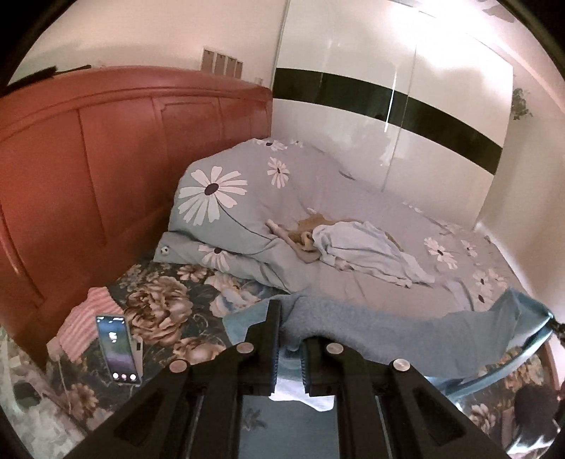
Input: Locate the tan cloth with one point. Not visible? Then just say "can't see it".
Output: <311, 226>
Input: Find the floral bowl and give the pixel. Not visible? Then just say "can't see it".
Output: can't see it
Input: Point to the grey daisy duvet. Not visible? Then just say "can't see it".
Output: <353, 198>
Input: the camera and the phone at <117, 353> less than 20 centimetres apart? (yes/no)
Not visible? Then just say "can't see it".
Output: no
